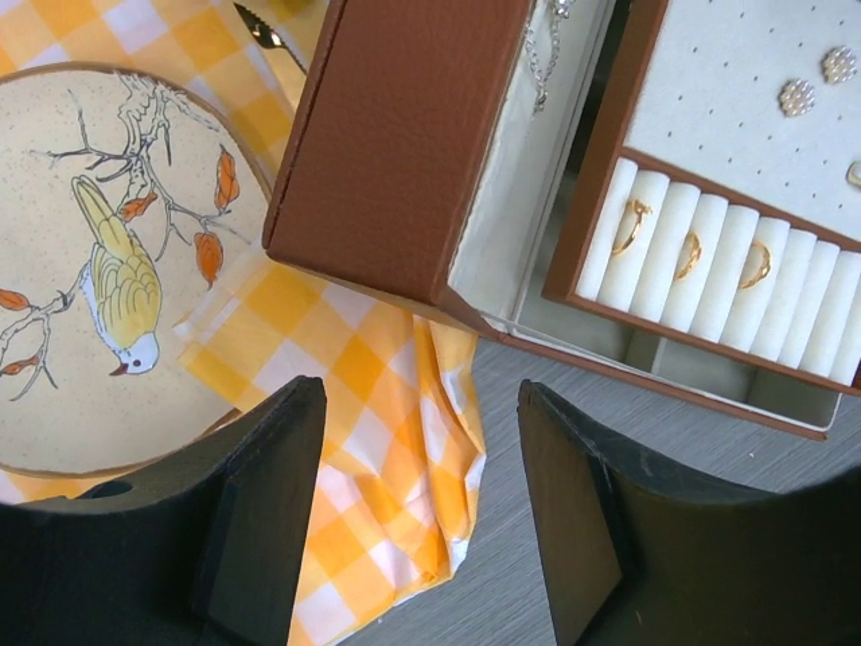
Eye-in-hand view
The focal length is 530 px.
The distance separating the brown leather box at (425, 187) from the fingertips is 8 cm.
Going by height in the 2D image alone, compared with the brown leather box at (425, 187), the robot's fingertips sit lower.
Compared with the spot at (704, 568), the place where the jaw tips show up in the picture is higher.
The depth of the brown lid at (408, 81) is 7 cm.
